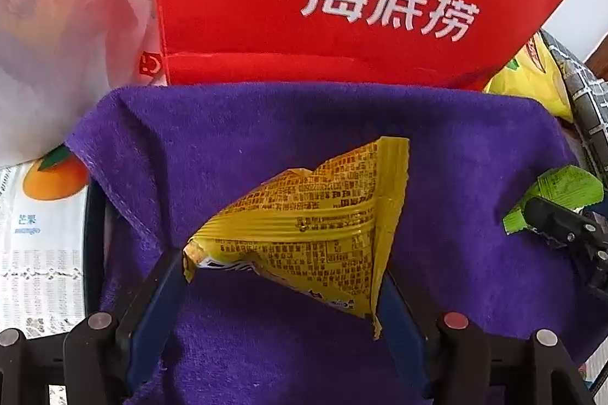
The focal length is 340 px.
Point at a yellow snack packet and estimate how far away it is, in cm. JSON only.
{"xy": [309, 231], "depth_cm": 9.8}
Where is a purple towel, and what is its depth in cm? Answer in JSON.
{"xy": [293, 399], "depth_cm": 13.0}
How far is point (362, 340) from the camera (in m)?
0.15
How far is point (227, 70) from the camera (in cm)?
16.9
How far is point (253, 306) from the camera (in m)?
0.15
